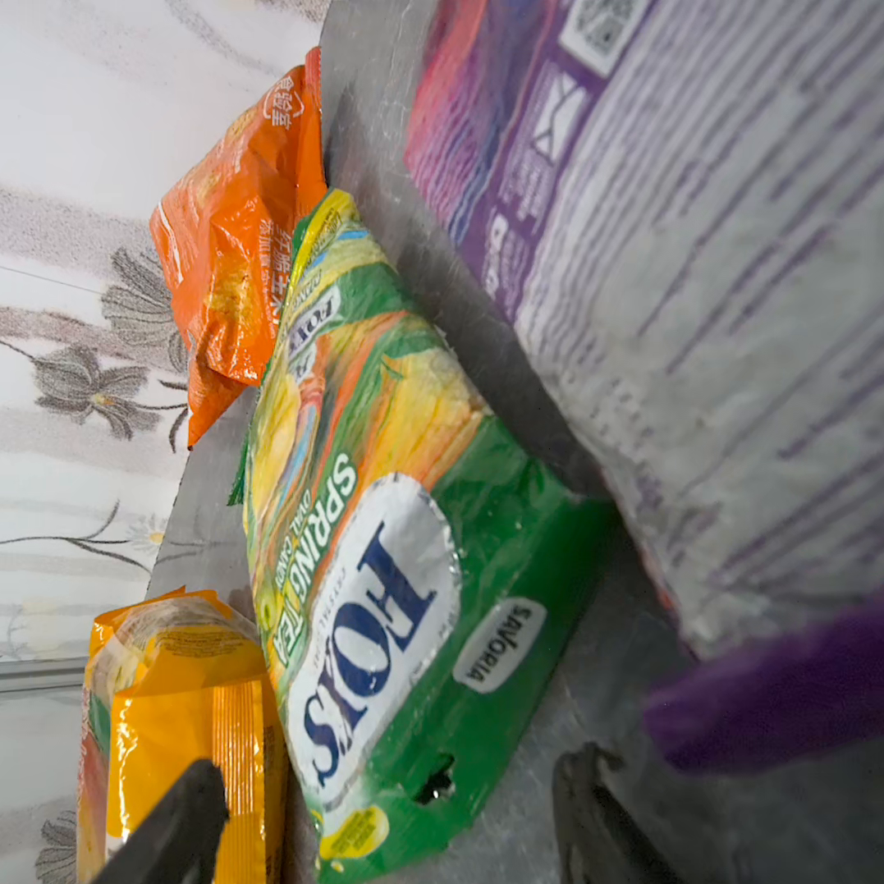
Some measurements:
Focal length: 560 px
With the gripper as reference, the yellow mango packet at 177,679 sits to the left.
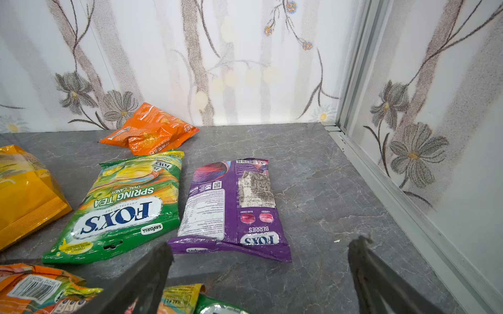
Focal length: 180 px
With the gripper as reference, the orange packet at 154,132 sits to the left.
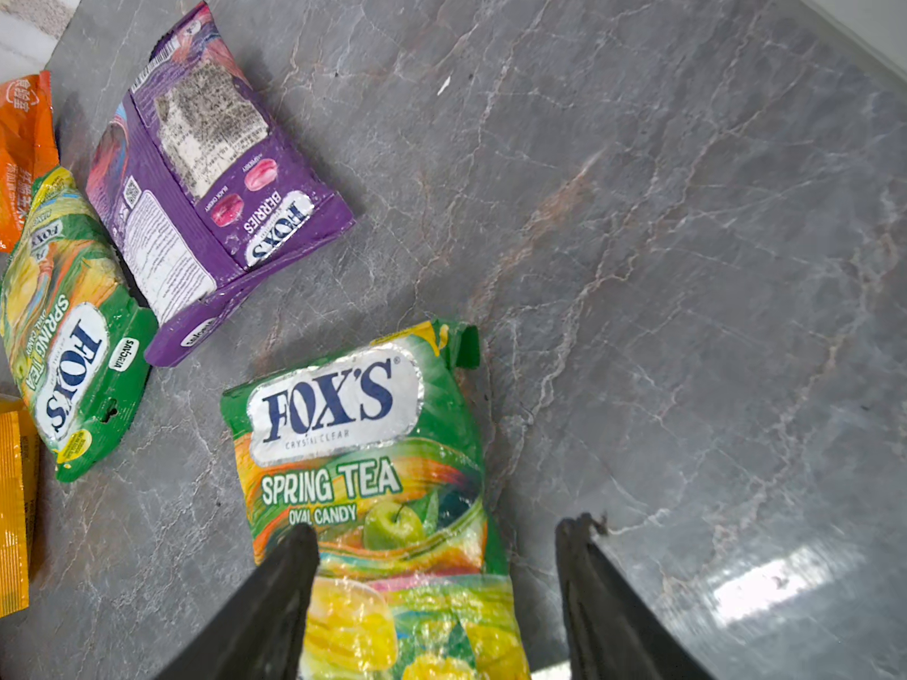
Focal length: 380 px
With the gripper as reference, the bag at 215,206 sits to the left.
